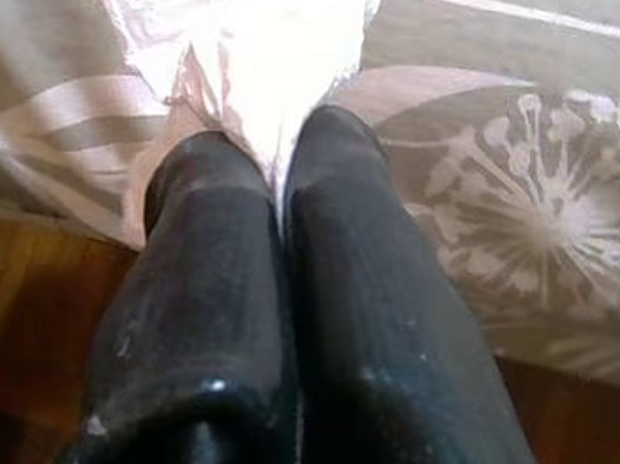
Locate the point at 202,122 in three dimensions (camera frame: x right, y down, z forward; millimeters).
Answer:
(-14, -14, 89)

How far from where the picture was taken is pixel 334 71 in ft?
0.309

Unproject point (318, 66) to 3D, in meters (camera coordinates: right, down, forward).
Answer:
(0.001, -0.022, 0.093)

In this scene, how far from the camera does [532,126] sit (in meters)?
0.211

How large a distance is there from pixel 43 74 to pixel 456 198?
5.17 inches

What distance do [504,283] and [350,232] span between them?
185 millimetres

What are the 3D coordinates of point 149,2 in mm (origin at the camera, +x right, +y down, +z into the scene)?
(-27, -38, 115)

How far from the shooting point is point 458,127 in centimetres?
21.2

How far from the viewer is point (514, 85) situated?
0.684 ft

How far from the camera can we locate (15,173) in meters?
0.229

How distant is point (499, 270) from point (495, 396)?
0.559ft

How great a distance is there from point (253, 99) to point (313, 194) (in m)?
0.019

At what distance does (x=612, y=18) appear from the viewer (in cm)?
20.8

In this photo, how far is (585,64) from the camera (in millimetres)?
208

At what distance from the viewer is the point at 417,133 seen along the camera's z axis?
212 mm

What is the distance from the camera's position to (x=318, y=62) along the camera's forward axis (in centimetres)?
9.3
